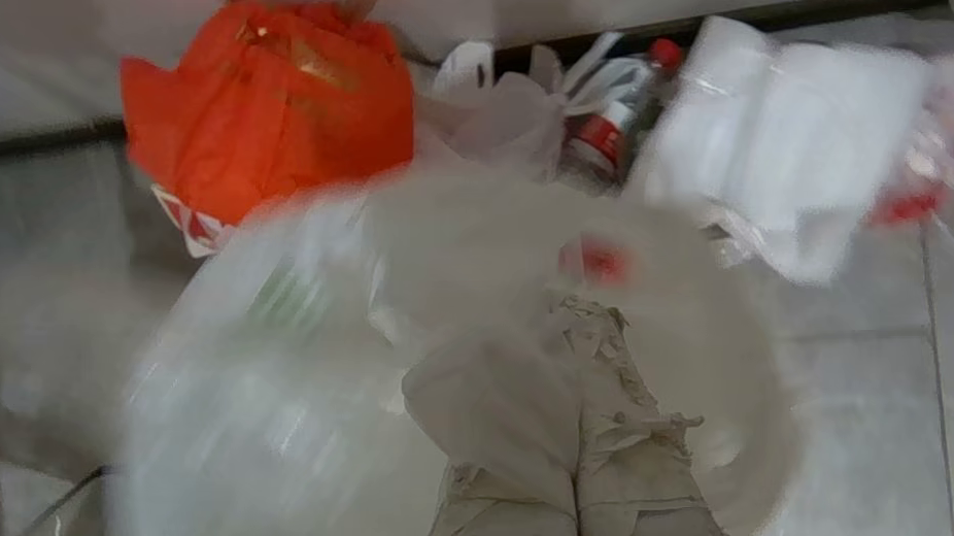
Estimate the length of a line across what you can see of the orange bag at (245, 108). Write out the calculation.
Real size ≈ 24.4 cm
Endpoints: (129, 149), (399, 54)
Size in the image = √((399 − 129)² + (149 − 54)²) = 286 px
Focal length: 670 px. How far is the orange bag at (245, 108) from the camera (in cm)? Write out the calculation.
Depth = focal length × real size ÷ size in the image = 670 × 24.4 ÷ 286 = 57.2 cm
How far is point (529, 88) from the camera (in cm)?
73.9
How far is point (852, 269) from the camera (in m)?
0.76
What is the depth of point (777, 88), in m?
0.64
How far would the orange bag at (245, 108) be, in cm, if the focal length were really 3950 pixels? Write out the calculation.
Depth = focal length × real size ÷ size in the image = 3950 × 24.4 ÷ 286 = 337.0 cm
